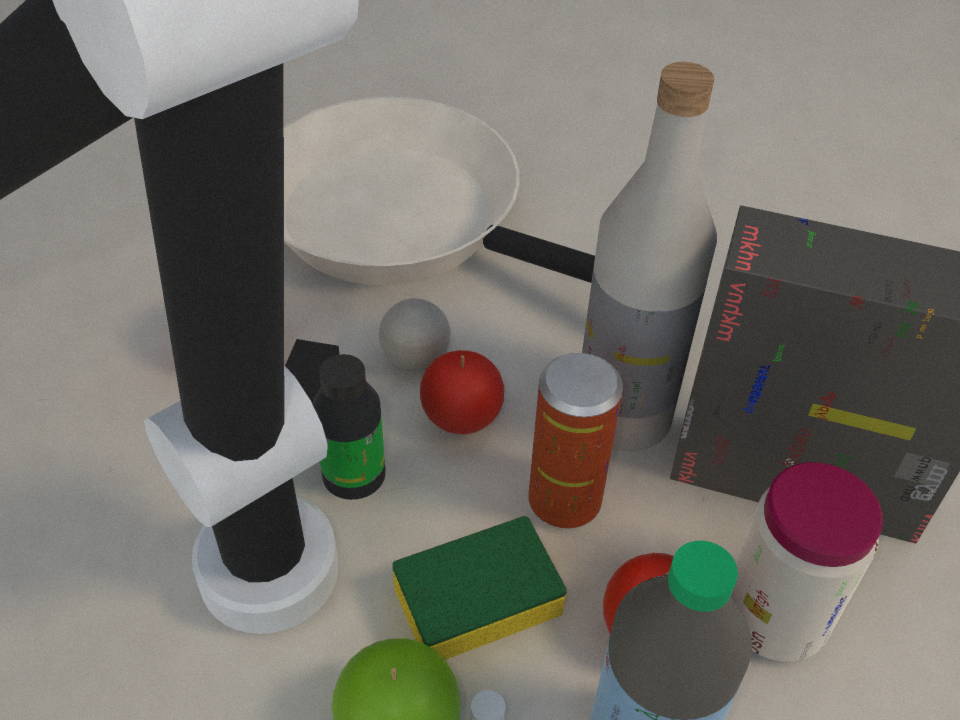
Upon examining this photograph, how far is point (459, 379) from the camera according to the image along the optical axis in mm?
766

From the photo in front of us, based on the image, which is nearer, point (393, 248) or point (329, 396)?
point (329, 396)

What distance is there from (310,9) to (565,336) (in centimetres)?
56.1

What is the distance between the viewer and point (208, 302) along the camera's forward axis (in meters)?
0.45

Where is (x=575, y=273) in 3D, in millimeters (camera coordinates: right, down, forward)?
(77, -70, 854)

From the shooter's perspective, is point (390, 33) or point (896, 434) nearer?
point (896, 434)

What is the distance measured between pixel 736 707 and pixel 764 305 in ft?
0.83

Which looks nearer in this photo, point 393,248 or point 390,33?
point 393,248

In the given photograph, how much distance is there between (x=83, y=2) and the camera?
0.33 meters

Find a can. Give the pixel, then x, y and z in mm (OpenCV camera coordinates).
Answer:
(573, 438), at (59, 50, 669)

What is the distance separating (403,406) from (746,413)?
0.26 m

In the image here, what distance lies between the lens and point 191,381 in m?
0.52

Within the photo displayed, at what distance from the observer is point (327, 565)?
689 millimetres

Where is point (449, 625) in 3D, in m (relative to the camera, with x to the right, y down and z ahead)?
(-0.019, 0.166, 0.662)

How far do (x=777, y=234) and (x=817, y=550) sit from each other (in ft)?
0.62

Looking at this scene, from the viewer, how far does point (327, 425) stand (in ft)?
2.31

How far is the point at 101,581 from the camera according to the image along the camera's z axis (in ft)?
2.35

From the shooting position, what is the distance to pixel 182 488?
0.60 metres

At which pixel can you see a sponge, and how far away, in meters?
(479, 588), 0.680 meters
